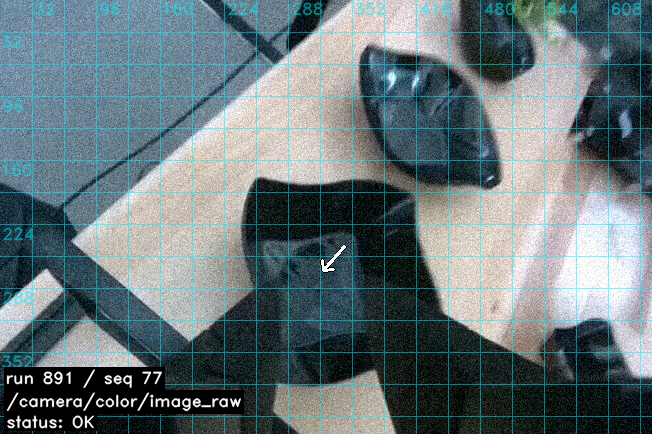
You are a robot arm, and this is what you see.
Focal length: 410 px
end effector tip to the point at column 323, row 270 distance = 0.085m.
